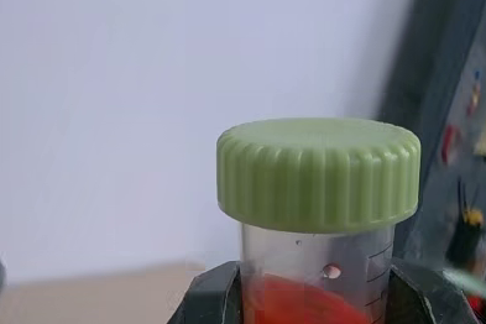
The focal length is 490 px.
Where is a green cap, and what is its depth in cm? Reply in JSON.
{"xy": [296, 174], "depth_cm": 6.9}
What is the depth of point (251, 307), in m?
0.086
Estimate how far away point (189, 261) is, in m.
0.781
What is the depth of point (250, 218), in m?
0.075
